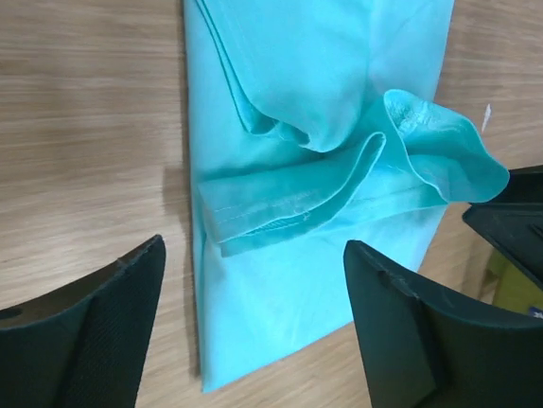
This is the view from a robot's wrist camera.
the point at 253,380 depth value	29.2 cm.
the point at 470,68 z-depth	34.5 cm.
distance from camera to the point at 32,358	6.1 cm.
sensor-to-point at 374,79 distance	24.3 cm.
